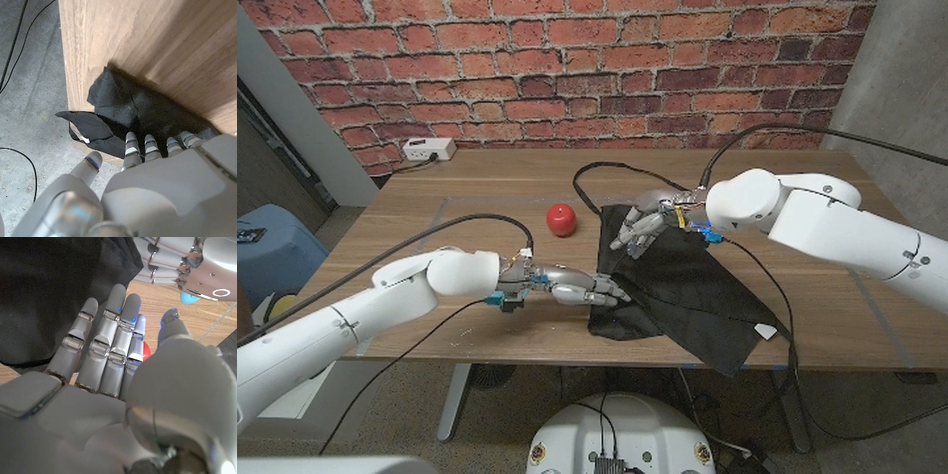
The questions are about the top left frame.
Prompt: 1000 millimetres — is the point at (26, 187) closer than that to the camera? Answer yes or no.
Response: Yes

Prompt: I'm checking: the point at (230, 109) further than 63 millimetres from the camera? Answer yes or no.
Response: Yes

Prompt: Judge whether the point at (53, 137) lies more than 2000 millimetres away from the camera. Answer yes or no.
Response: No

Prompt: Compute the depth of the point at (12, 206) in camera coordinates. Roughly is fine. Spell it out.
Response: Seven hundred fifty-nine millimetres

